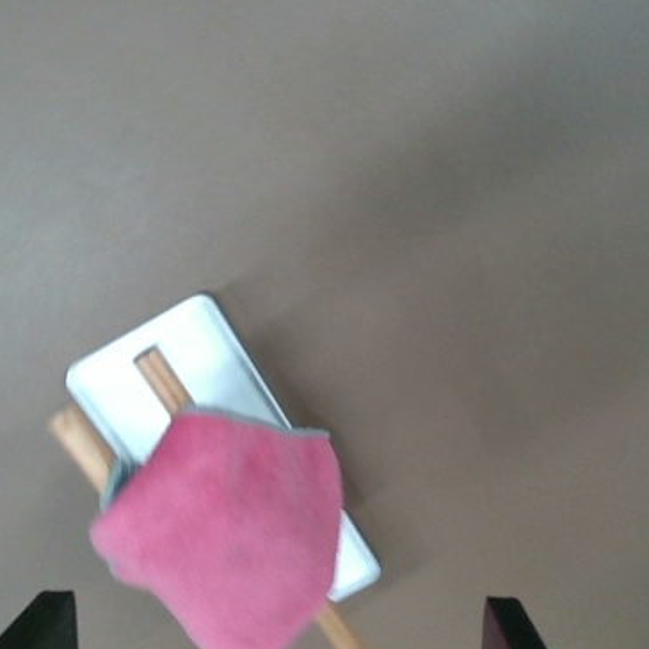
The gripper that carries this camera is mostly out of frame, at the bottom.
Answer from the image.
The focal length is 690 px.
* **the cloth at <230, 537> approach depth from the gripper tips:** 17.5 cm
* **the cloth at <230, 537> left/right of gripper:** left
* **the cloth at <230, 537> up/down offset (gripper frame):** down: 3.3 cm
